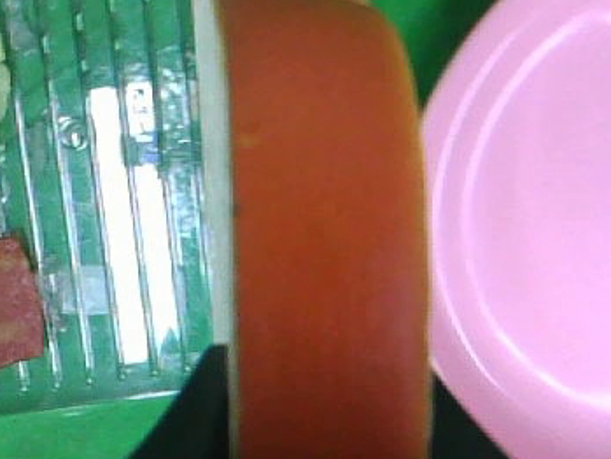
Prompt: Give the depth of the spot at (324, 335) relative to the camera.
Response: The spot at (324, 335) sits about 7.5 cm away.

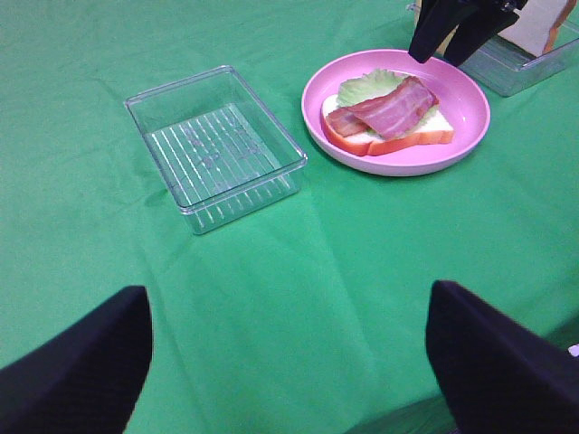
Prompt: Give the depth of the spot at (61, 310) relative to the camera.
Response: The spot at (61, 310) sits about 39.1 cm away.

